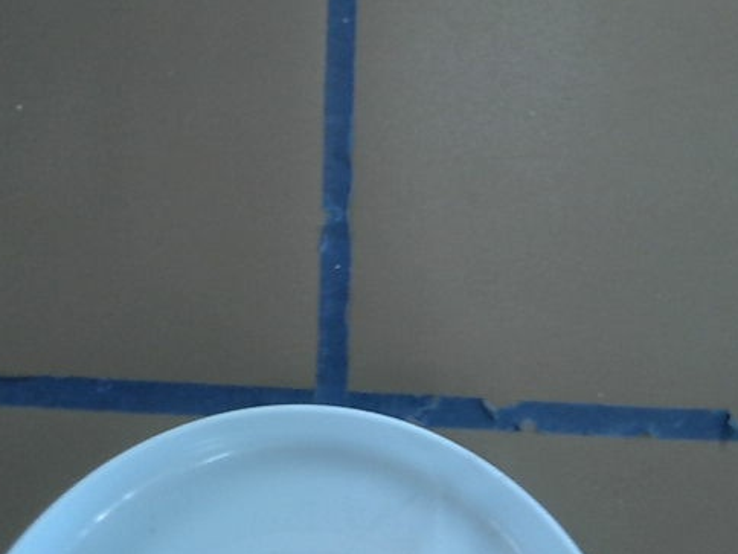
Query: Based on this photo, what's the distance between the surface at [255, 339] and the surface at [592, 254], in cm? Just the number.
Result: 11.2
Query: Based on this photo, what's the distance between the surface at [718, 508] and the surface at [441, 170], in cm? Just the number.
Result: 13.7
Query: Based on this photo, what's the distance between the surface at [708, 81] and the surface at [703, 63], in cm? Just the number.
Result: 0.7
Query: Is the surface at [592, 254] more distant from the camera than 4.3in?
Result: Yes.
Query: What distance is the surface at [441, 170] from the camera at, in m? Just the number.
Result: 0.235
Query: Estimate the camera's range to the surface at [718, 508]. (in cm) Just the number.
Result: 21.9
